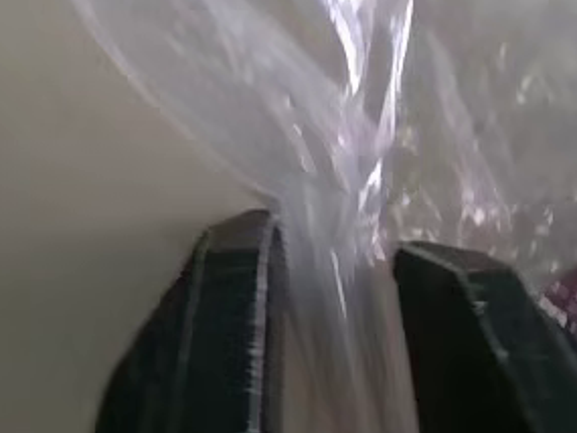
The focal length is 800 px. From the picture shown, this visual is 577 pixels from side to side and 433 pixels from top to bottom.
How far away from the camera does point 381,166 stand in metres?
0.110

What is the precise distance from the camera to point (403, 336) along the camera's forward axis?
101 millimetres

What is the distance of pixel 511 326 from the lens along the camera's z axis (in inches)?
2.91

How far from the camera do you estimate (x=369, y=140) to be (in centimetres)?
11.1

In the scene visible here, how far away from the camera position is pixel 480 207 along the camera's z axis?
0.376 feet
